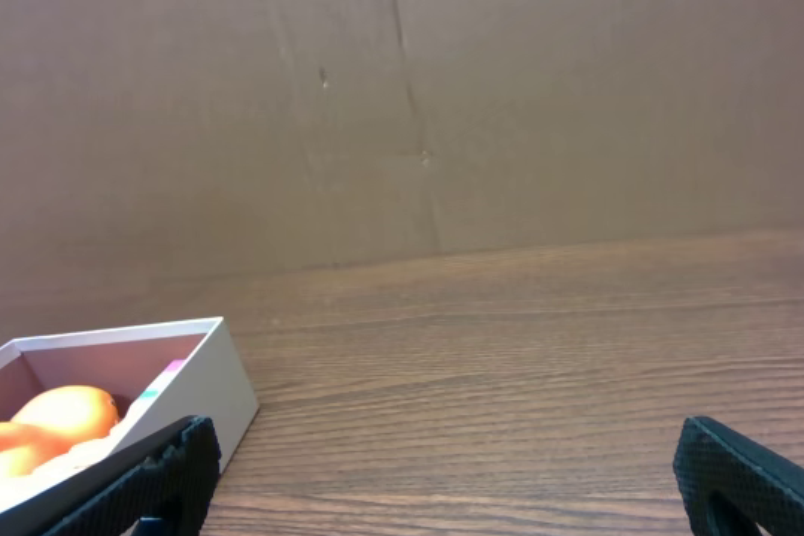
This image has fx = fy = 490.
Q: Does reaching the toy at (67, 417) mean moving the hand left or right? Tell me briefly.
A: Relative to my fingers, the toy at (67, 417) is on my left.
Q: Estimate depth: the toy at (67, 417). Tell me briefly.
A: The toy at (67, 417) has a depth from the camera of 354 mm.
